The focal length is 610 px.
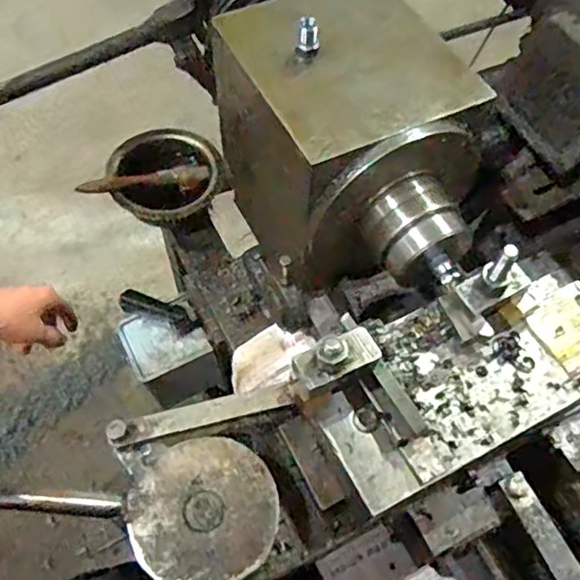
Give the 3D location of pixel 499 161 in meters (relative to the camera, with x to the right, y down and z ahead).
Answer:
(0.238, -0.146, 0.689)

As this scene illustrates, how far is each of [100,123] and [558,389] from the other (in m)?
1.732

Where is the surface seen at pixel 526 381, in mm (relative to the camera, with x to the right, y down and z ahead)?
(168, 65, 430)

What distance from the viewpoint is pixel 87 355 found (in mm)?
1456

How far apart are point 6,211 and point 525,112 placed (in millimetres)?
1476

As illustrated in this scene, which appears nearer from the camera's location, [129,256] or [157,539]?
[157,539]

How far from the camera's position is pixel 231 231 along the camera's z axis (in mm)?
730

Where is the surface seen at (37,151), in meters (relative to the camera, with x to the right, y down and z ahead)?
(-0.765, -0.421, 1.840)

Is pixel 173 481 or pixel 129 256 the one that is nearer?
pixel 173 481

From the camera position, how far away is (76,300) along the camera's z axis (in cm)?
156.6

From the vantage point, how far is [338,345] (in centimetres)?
37.5

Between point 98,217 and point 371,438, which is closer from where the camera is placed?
point 371,438

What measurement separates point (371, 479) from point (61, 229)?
1502mm

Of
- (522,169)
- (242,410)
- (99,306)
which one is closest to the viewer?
(242,410)

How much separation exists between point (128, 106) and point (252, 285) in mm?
1359

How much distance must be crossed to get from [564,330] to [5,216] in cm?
157.5

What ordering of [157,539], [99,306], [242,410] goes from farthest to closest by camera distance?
[99,306], [242,410], [157,539]

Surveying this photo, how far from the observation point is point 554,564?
1.346ft

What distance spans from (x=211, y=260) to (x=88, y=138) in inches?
52.43

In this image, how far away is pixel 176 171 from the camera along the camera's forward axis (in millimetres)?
727

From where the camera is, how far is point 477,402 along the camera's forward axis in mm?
423

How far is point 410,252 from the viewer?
0.437m

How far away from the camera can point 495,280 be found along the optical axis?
0.410 meters
